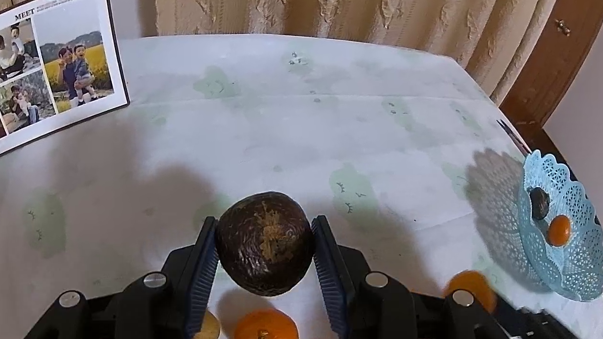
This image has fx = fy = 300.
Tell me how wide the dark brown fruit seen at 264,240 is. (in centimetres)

3.8

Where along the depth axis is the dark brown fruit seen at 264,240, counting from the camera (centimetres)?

10.6

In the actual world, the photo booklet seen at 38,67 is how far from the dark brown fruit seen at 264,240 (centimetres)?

27.7

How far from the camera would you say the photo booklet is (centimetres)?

22.0

